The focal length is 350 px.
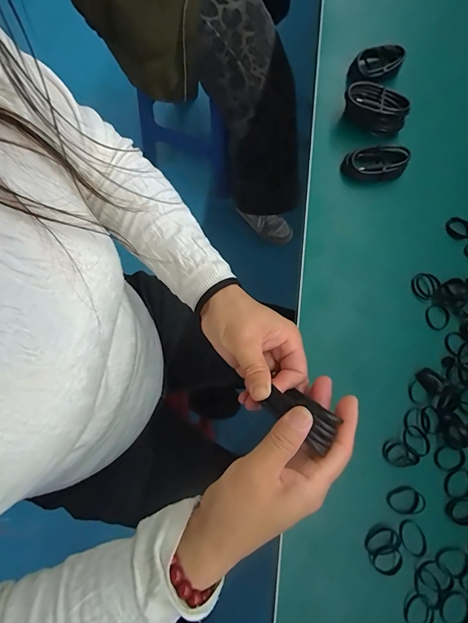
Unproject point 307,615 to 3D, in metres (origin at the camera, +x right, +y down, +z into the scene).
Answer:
(0.063, 0.263, 0.305)

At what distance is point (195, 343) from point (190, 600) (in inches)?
13.63

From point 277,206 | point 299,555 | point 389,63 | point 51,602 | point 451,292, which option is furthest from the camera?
point 277,206

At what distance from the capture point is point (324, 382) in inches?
11.87

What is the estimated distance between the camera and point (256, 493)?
22.2 centimetres

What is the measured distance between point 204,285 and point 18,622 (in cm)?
28.0

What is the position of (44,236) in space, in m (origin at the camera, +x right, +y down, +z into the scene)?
(-0.116, -0.046, 0.211)

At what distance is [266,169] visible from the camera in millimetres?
953

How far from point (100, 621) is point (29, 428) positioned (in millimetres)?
141

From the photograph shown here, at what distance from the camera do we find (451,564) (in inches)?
12.44

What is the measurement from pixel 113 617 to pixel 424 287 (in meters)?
0.404

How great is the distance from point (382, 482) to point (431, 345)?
14.8cm

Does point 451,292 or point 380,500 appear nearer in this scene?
point 380,500

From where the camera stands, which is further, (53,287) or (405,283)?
(405,283)

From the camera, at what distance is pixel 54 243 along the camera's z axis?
214 mm

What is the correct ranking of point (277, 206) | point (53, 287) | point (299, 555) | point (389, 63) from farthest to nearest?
point (277, 206) → point (389, 63) → point (299, 555) → point (53, 287)

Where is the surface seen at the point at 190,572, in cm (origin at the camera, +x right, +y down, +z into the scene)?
(-2.9, 17.1, 22.8)

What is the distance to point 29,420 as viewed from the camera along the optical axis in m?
0.196

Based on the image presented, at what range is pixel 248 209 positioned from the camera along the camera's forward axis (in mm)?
1104

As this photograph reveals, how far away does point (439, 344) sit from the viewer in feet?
1.235

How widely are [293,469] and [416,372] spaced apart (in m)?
0.197

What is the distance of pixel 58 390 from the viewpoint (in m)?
0.208

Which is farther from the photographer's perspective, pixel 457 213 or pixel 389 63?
pixel 389 63
